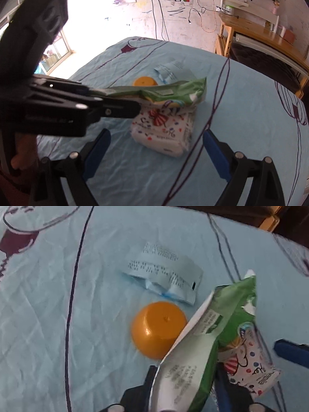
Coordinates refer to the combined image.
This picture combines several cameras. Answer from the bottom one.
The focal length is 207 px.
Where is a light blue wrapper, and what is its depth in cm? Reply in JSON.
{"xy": [163, 271], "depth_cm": 17.5}
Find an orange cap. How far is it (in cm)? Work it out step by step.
Position in the image: (159, 329)
Endpoints: (139, 352), (172, 303)
Size in pixels = √((172 − 139)² + (352 − 303)²) = 59 px
Real size ≈ 4.1 cm
Distance from the camera = focal length × real size ÷ size in pixels = 207 × 4.1 ÷ 59 = 14.4 cm
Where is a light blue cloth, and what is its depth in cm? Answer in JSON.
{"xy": [17, 309], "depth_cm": 11.9}
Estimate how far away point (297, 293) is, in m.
0.268
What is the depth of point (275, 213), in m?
1.249
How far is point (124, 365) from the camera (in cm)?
13.5
